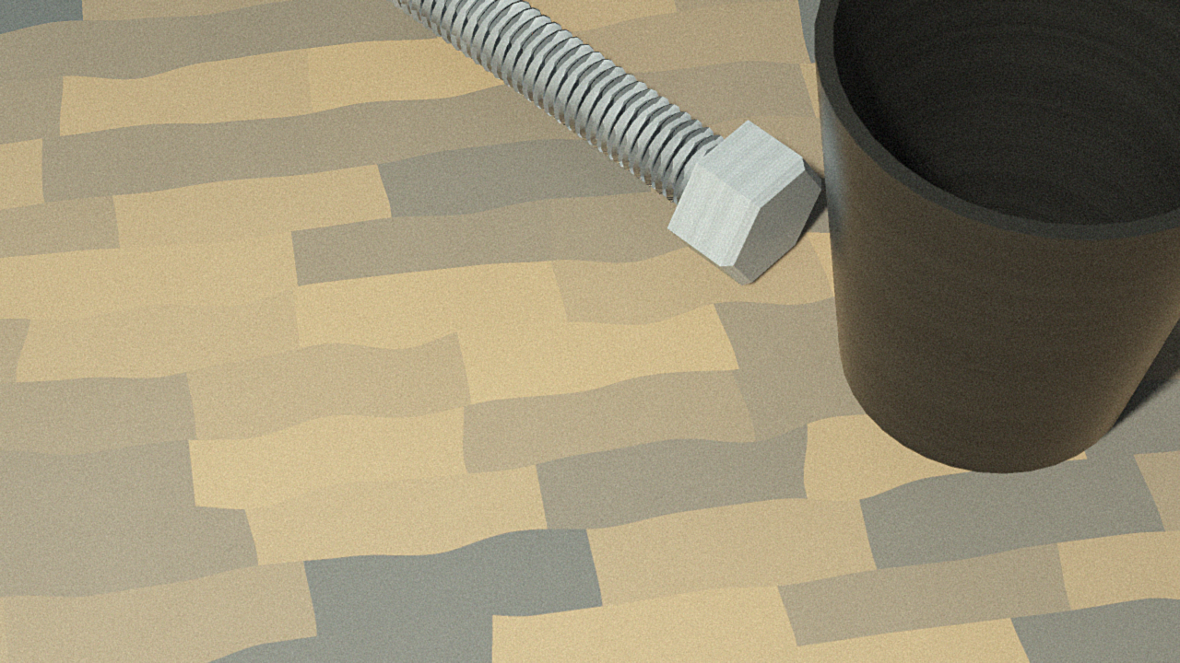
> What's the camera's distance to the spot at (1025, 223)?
roughly 15.3 inches
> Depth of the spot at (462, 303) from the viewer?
roughly 18.8 inches
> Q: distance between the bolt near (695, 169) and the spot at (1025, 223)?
roughly 3.7 inches
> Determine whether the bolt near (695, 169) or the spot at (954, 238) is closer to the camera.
the spot at (954, 238)
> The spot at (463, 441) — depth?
roughly 18.1 inches
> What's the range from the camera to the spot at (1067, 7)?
roughly 17.5 inches
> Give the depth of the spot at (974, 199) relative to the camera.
roughly 18.8 inches
